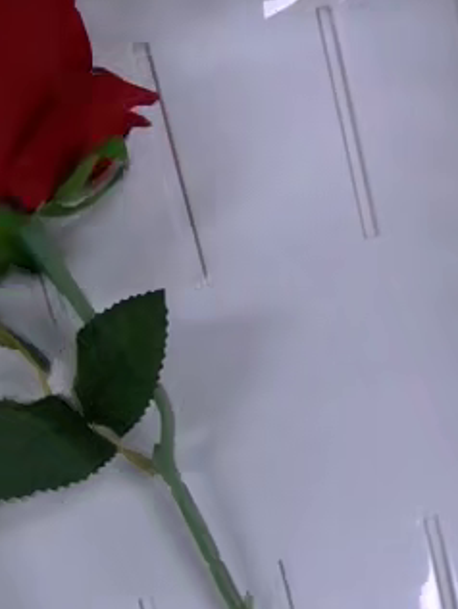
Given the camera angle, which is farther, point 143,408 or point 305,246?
point 305,246

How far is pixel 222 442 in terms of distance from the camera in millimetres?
253

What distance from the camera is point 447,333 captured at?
0.850 ft

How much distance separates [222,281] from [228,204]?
25 millimetres

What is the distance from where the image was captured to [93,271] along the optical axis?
0.810 ft

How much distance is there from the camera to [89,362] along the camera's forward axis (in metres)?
0.222

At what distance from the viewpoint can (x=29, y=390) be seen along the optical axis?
0.244 metres

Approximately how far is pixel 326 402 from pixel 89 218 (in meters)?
0.098

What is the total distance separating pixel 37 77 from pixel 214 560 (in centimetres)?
15.8

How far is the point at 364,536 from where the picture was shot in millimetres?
261

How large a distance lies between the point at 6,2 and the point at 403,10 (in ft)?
0.447

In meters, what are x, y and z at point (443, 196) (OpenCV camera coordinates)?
(0.073, -0.036, 0.258)

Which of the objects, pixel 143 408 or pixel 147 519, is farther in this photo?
pixel 147 519

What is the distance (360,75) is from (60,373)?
0.448ft

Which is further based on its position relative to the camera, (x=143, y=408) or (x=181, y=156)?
(x=181, y=156)

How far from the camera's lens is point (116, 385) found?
0.219 metres

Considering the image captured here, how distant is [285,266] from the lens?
25.4 cm

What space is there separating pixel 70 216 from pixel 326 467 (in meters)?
0.118

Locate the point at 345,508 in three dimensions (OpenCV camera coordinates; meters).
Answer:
(0.041, 0.072, 0.260)

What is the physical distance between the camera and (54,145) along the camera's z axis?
18.4cm

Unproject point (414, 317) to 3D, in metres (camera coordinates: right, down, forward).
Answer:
(0.064, 0.005, 0.258)
